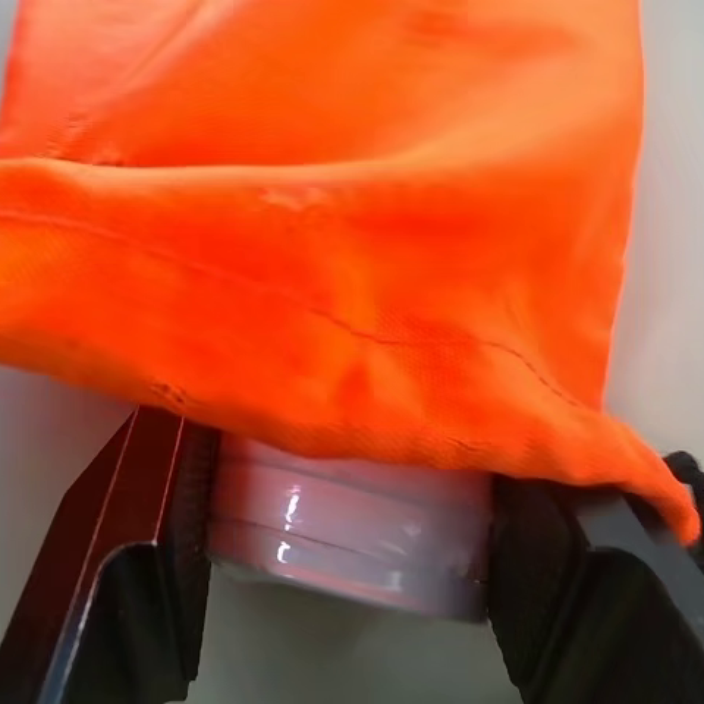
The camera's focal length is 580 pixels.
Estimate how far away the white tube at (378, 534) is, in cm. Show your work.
Physical size ≈ 3.5 cm
Endpoints: (212, 510), (486, 550)
Size in pixels = √((486 - 212)² + (550 - 510)²) = 277 px
Depth = focal length × physical size / size in pixels = 580 × 3.5 / 277 = 7.3 cm
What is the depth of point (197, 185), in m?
0.061
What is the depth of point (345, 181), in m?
0.065
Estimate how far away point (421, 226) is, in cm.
6.9
